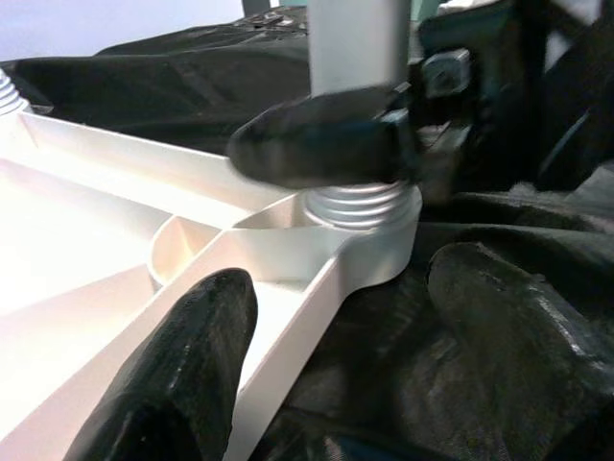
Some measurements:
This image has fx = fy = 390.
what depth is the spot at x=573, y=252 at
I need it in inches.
6.6 inches
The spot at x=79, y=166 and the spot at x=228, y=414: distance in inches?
9.0 inches
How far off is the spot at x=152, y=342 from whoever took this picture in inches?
2.6 inches
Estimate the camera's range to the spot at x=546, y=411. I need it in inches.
2.4 inches
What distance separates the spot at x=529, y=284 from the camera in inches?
2.8 inches
